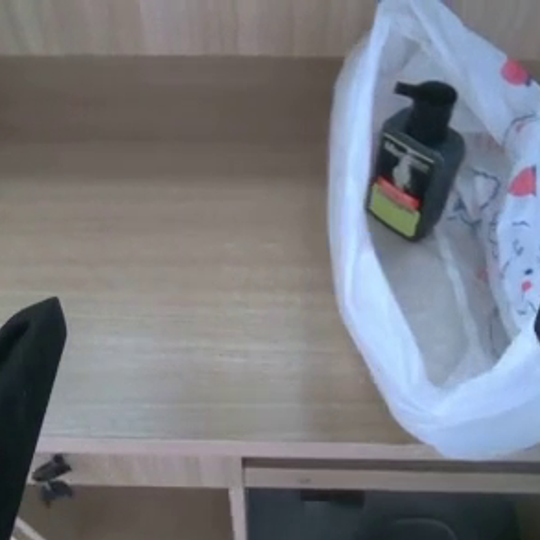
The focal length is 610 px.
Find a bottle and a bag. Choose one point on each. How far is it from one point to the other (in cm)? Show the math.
Bottle: at (422, 148), depth ≈ 45.4 cm
Bag: at (439, 295), depth ≈ 49.6 cm
Gap in the image plane ≈ 11.0 cm
Depth gap = 49.6 - 45.4 = 4.2 cm
Distance = √(gap in the image plane² + depth gap²) = √(11.0² + 4.2²) = 11.8 cm
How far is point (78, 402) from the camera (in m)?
0.44
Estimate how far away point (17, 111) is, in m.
0.62
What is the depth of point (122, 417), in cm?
43.5
